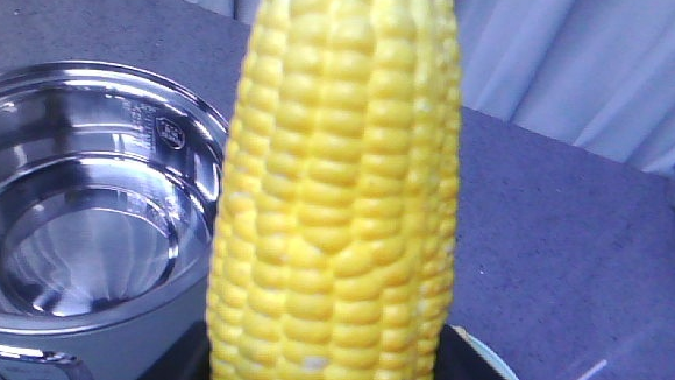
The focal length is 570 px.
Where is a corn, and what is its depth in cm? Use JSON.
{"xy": [329, 294], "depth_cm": 8.9}
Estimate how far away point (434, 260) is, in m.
0.10
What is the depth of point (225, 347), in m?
0.10
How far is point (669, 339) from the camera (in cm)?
53.9
